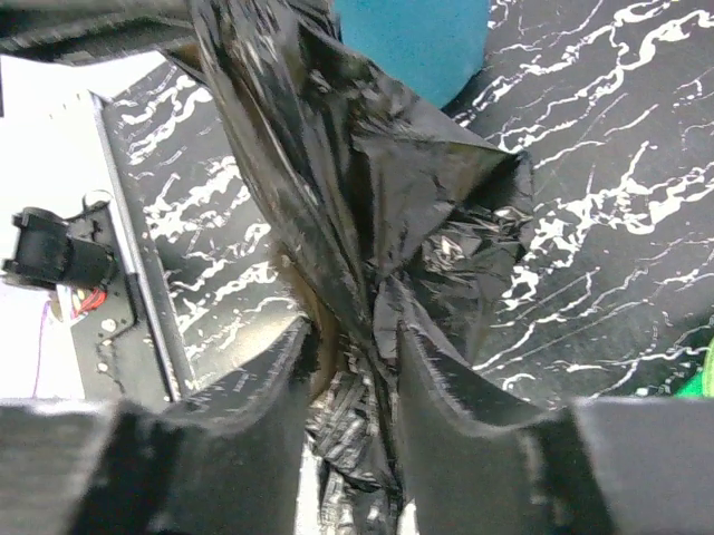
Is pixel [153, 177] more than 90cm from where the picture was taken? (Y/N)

N.

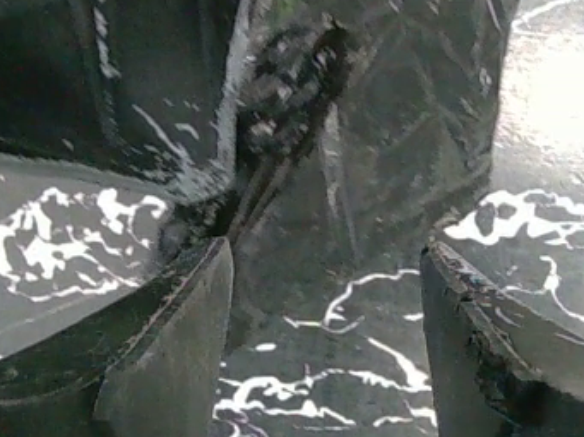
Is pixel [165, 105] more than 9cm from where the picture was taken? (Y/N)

Y.

